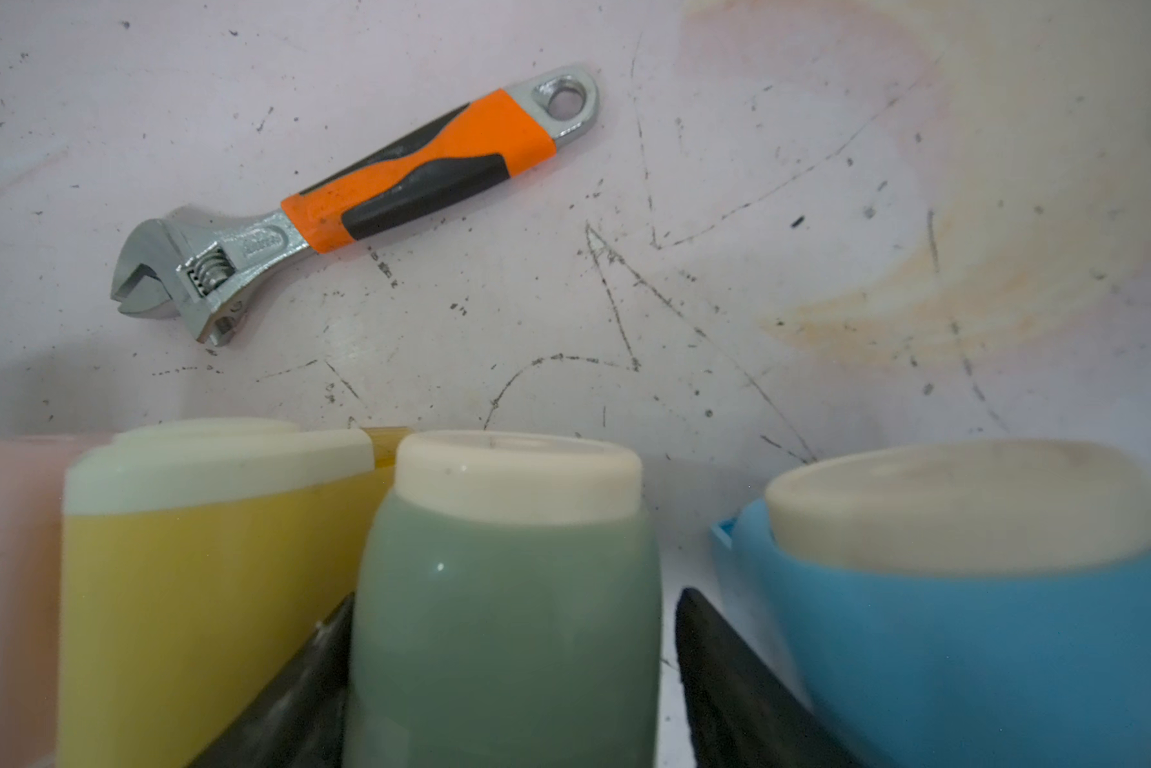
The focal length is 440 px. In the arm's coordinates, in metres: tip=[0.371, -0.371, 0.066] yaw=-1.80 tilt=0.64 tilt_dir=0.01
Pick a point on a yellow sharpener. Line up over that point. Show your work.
Yellow sharpener: at (193, 582)
Where the gripper would land: (549, 554)
Gap right in the image ≈ -0.054 m
Gap up in the image ≈ 0.012 m (measured parallel to the ground, though from here the point appears below the landing spot)
Image right, in the arm's axes = (cos(yaw), sin(yaw)) = (cos(-1.80), sin(-1.80)) = (-0.227, -0.974)
Image up, in the arm's axes = (-sin(yaw), cos(yaw)) = (0.974, -0.227)
Move = gap right · image right + gap up · image up = -0.054 · (-0.227, -0.974) + 0.012 · (0.974, -0.227) = (0.024, 0.050) m
Goal = tip + move = (0.371, -0.371) + (0.024, 0.050) = (0.395, -0.321) m
Distance to move = √(0.024² + 0.050²) = 0.055 m
Lined up to begin with (within 0.02 m)? 0.055 ≥ 0.02, so no
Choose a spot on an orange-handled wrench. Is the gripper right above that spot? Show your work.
Orange-handled wrench: at (348, 194)
Where the gripper would land: (549, 554)
Gap right in the image ≈ -0.069 m
Gap up in the image ≈ 0.116 m
Image right, in the arm's axes = (cos(yaw), sin(yaw)) = (cos(-1.80), sin(-1.80)) = (-0.227, -0.974)
Image up, in the arm's axes = (-sin(yaw), cos(yaw)) = (0.974, -0.227)
Move = gap right · image right + gap up · image up = -0.069 · (-0.227, -0.974) + 0.116 · (0.974, -0.227) = (0.129, 0.041) m
Goal = tip + move = (0.371, -0.371) + (0.129, 0.041) = (0.500, -0.330) m
Distance to move = √(0.129² + 0.041²) = 0.135 m
Lined up (within 0.02 m)? 0.135 ≥ 0.02, so no
